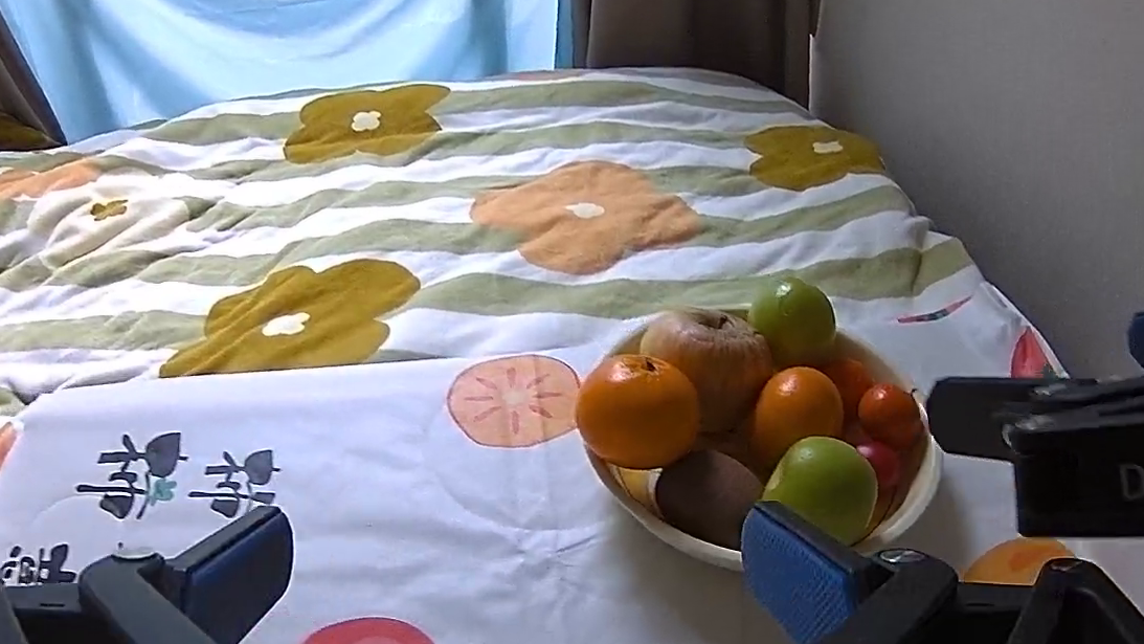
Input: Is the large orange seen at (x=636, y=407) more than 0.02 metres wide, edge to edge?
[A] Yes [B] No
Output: A
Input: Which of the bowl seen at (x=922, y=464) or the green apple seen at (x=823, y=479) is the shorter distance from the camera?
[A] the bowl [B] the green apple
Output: B
